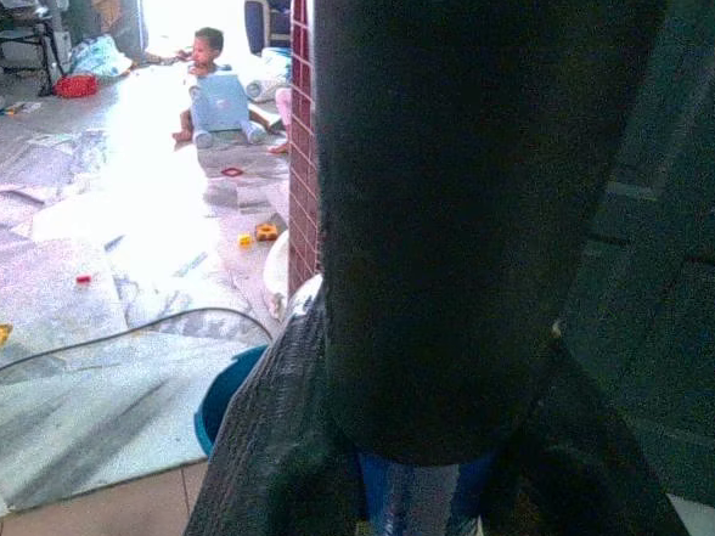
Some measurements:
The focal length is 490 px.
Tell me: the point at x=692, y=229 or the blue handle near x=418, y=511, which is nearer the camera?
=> blue handle near x=418, y=511
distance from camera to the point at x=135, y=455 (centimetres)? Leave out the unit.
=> 99.5
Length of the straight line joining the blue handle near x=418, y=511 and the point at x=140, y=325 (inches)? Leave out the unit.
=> 53.7
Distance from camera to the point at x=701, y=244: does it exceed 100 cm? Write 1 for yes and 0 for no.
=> 0
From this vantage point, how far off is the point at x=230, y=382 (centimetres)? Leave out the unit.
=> 87.4
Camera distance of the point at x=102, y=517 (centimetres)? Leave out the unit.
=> 89.1
